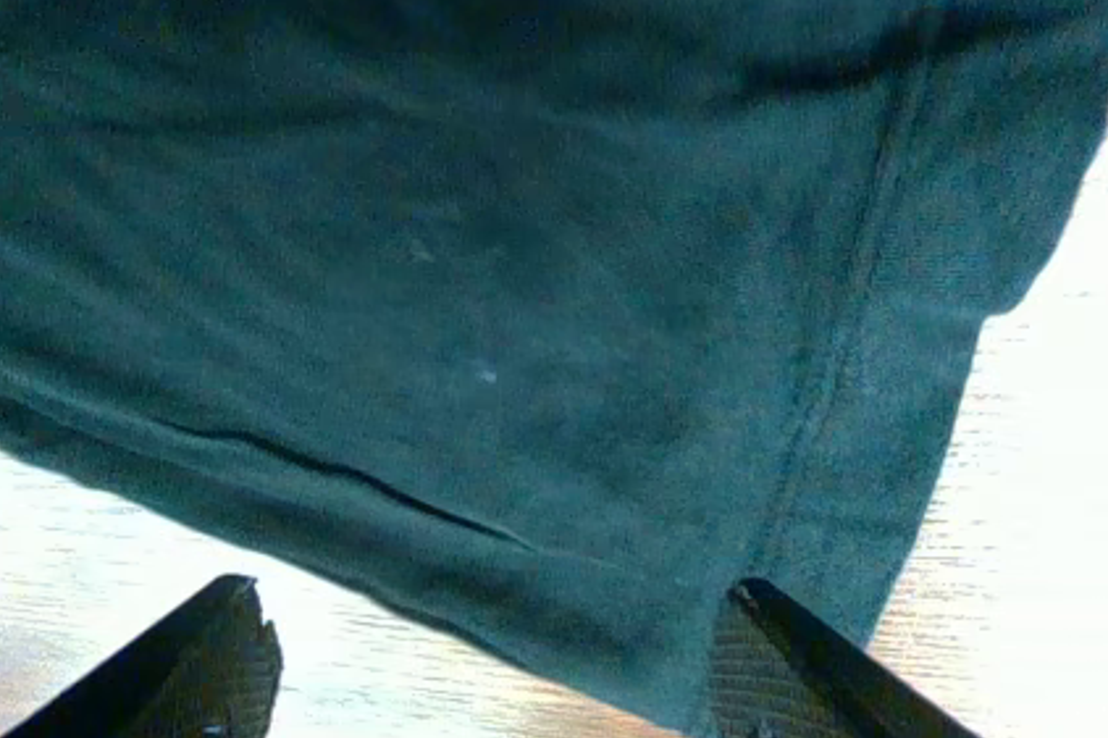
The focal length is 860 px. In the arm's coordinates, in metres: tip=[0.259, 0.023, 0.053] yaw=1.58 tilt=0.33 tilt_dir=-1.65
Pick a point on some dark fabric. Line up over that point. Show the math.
Dark fabric: at (452, 227)
Where the gripper would land: (611, 411)
Error right in the image ≈ -0.029 m
Error up in the image ≈ 0.031 m
Image right, in the arm's axes = (cos(yaw), sin(yaw)) = (cos(1.58), sin(1.58)) = (-0.009, 1.000)
Image up, in the arm's axes = (-sin(yaw), cos(yaw)) = (-1.000, -0.009)
Move = error right × image right + error up × image up = -0.029 × (-0.009, 1.000) + 0.031 × (-1.000, -0.009) = (-0.031, -0.029) m
Goal = tip + move = (0.259, 0.023) + (-0.031, -0.029) = (0.228, -0.006) m
Length of the move = √((-0.031)² + (-0.029)²) = 0.042 m
Lined up to begin with (within 0.02 m)? 0.042 ≥ 0.02, so no
